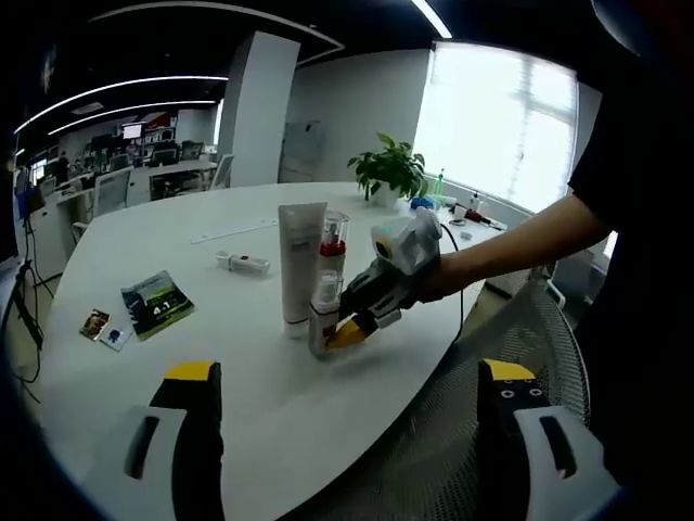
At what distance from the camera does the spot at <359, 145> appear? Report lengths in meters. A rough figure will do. In camera coordinates, the spot at <359, 145> has a depth of 2.77 m.
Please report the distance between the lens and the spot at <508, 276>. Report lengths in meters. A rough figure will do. Seen from the camera, the spot at <508, 276> lies at a depth of 2.01 m.
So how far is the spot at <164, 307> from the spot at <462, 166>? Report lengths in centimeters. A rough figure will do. The actual distance between the spot at <164, 307> and the spot at <462, 166> is close to 258 cm.
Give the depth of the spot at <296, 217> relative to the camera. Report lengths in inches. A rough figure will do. The distance from the camera to the spot at <296, 217> is 9 in.
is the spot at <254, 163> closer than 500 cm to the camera Yep
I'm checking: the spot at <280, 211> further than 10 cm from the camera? Yep
